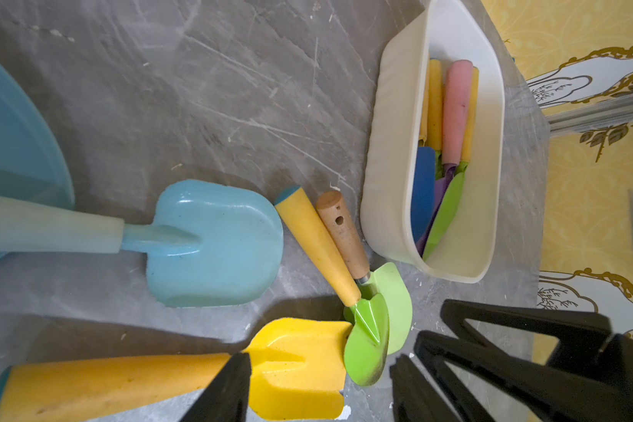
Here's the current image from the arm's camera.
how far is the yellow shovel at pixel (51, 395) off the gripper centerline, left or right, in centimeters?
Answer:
left 10.9 cm
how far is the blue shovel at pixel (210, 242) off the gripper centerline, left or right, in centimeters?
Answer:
left 7.0 cm
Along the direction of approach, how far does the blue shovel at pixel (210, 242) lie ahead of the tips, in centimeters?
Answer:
roughly 8.6 cm
